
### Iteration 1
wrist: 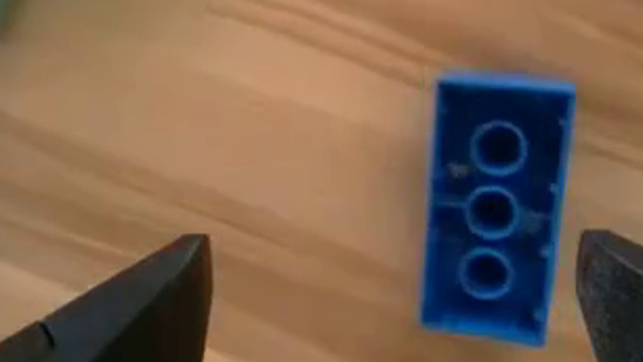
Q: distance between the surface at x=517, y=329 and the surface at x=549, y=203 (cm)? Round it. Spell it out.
Three centimetres.


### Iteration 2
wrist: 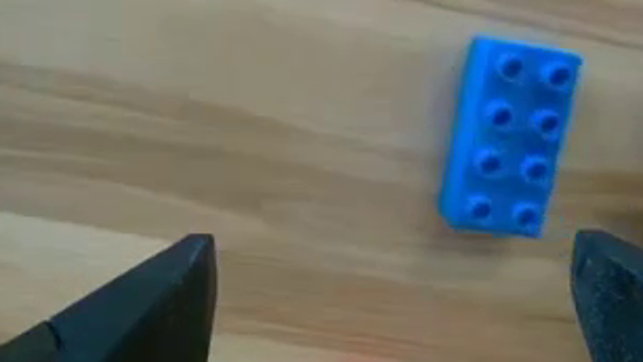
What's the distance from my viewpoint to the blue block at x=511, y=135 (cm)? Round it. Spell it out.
Twenty-three centimetres.

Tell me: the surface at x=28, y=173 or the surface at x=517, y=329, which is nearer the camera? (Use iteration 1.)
The surface at x=517, y=329.

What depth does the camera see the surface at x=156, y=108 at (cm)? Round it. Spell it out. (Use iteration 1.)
Twenty-one centimetres.

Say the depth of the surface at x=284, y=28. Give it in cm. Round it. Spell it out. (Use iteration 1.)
Nineteen centimetres.

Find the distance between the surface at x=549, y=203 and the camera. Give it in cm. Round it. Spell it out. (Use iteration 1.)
Sixteen centimetres.

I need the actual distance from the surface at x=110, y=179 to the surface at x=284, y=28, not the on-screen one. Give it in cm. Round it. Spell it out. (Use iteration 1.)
Eight centimetres.

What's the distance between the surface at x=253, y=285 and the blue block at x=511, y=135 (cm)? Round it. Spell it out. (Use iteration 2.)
Eleven centimetres.

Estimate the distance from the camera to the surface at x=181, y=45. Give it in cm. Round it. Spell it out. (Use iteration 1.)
Twenty centimetres.

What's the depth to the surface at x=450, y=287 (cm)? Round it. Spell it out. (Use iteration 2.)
Twenty-six centimetres.

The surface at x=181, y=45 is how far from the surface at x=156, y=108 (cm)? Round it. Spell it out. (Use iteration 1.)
Two centimetres.

